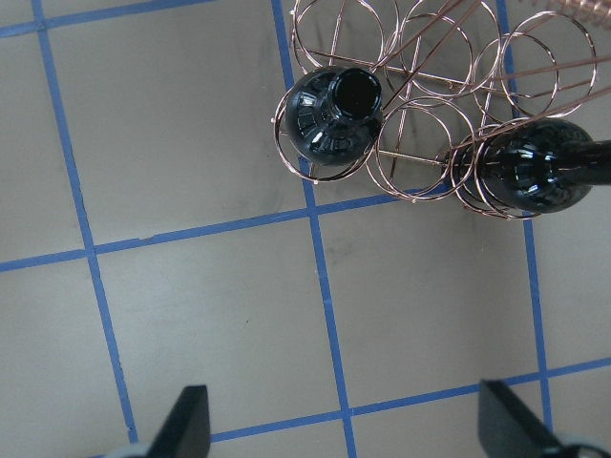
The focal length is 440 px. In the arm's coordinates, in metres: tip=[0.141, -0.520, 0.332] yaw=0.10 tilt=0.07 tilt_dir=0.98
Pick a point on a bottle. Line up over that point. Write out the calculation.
Bottle: pixel (334, 114)
Going straight down, the gripper lands at: (305, 265)
Offset right in the image ~ 0.008 m
Offset up in the image ~ 0.114 m
Image right, in the arm's axes = (cos(yaw), sin(yaw)) = (cos(0.10), sin(0.10)) = (0.995, 0.100)
Image up, in the arm's axes = (-sin(yaw), cos(yaw)) = (-0.100, 0.995)
Move = offset right * image right + offset up * image up = 0.008 * (0.995, 0.100) + 0.114 * (-0.100, 0.995) = (-0.003, 0.114) m
Target = tip + move = (0.141, -0.520) + (-0.003, 0.114) = (0.138, -0.406) m
Distance to move = sqrt((-0.003)**2 + 0.114**2) = 0.114 m
Already lined up (within 0.02 m)? 0.114 >= 0.02, so no
